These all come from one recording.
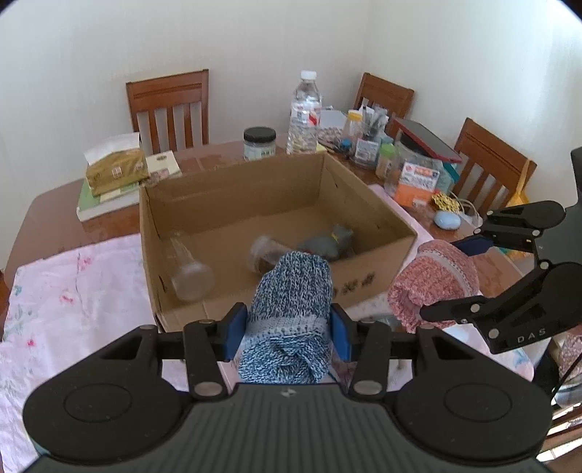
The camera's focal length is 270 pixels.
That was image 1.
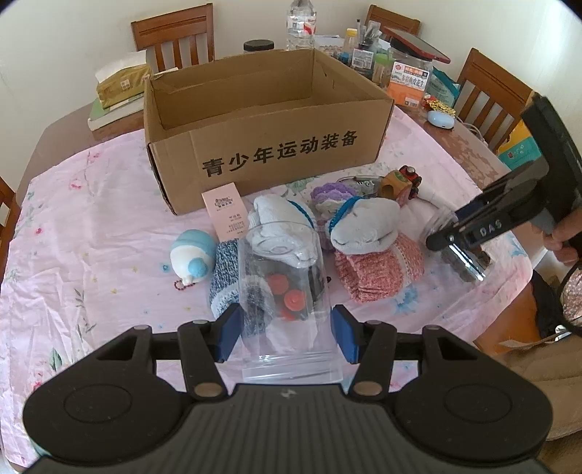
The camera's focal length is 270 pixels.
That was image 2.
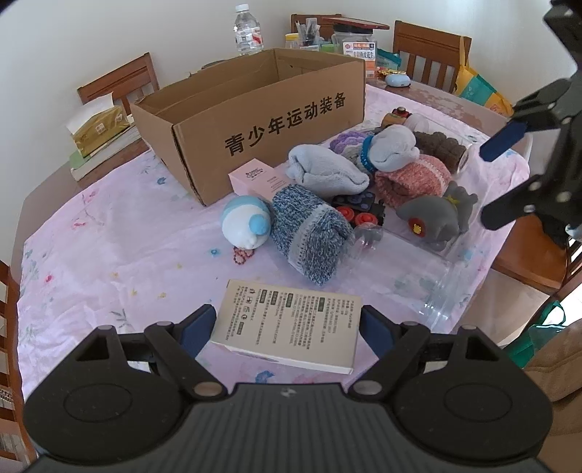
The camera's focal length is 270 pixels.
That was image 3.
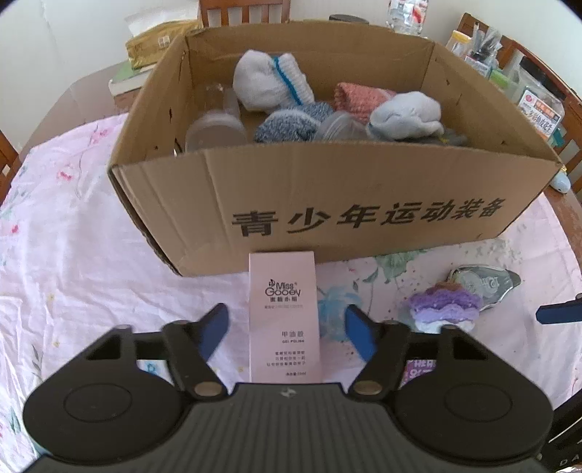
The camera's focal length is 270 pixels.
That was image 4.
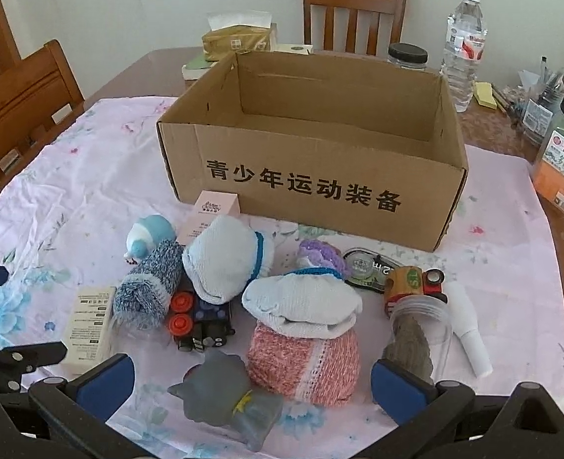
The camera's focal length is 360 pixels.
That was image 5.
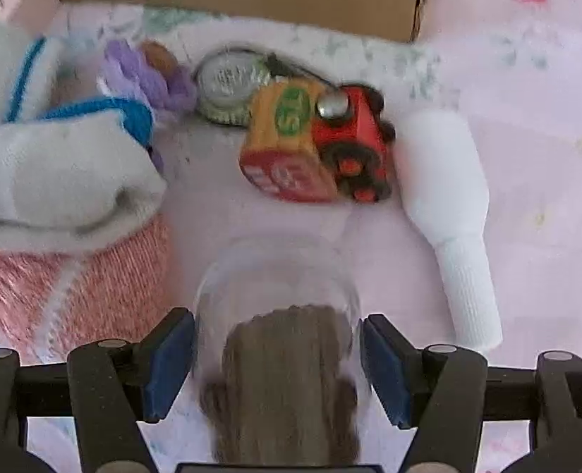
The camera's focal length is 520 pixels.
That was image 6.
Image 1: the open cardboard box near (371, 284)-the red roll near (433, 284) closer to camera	the red roll
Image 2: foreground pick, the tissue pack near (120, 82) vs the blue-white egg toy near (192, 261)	the blue-white egg toy
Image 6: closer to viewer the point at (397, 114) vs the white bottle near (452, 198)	the white bottle near (452, 198)
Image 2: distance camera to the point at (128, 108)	44 centimeters
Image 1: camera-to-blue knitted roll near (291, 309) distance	13 centimeters
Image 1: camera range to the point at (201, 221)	41 centimeters
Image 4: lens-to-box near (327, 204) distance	13 centimeters
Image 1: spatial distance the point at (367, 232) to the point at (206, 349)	33 centimeters
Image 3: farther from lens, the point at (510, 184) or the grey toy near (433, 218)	the point at (510, 184)
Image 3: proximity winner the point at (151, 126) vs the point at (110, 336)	the point at (110, 336)
